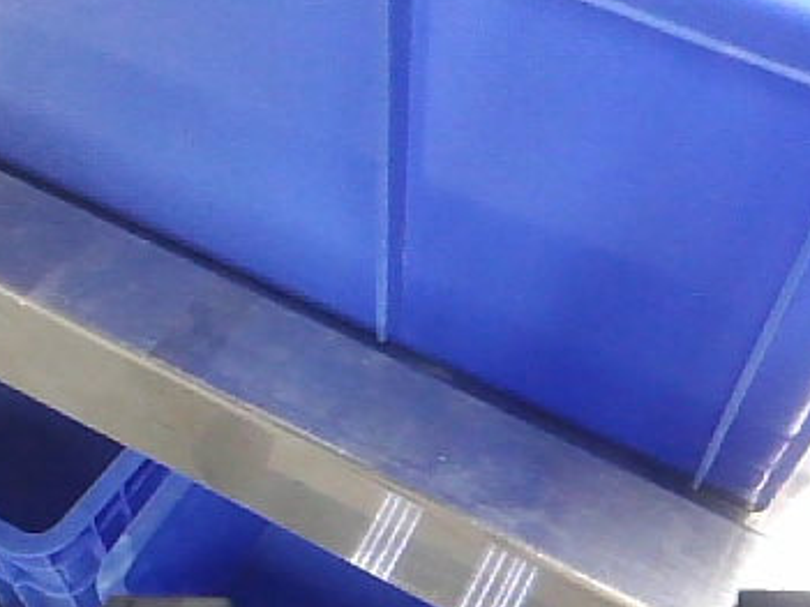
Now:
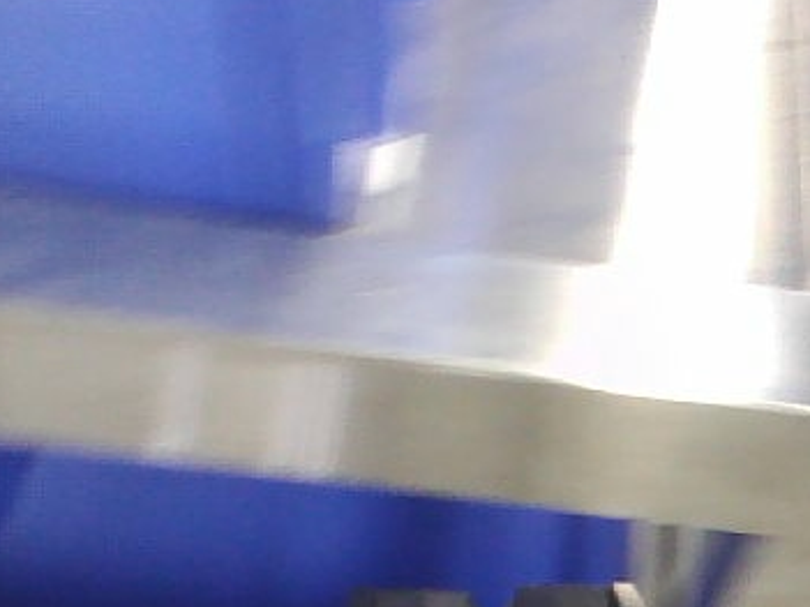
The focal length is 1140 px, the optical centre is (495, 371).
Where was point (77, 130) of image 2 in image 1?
[583, 382]
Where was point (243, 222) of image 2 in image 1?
[695, 501]
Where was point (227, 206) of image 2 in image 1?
[683, 477]
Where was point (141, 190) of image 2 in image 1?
[613, 439]
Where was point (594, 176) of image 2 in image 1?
out of view
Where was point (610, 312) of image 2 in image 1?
out of view
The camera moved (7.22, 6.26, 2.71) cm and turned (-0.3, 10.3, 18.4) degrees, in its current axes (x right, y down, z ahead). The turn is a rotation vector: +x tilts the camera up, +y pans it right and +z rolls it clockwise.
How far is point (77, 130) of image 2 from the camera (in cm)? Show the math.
In image 1: (583, 382)
Lens distortion: small
With the camera's turn undone = (583, 382) rotated by (0.3, -10.3, -18.4) degrees = (379, 380)
Disparity in x = 379 − 77 = 302 px
Pixels from centre = 379 − 495 = -116 px
Depth = (focal length × move right − pixels from centre × move ahead) / disparity = (1140 × 7.22 − (-116) × 2.71) / 302 = (8230.8 − (-314.36)) / 302 = 8545.16 / 302 = 28.3 cm
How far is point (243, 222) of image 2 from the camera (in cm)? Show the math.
In image 1: (695, 501)
Lens distortion: small
With the camera's turn undone = (695, 501) rotated by (0.3, -10.3, -18.4) degrees = (521, 457)
Disparity in x = 521 − 243 = 278 px
Pixels from centre = 521 − 495 = 26 px
Depth = (focal length × move right − pixels from centre × move ahead) / disparity = (1140 × 7.22 − 26 × 2.71) / 278 = (8230.8 − 70.46) / 278 = 8160.34 / 278 = 29.4 cm
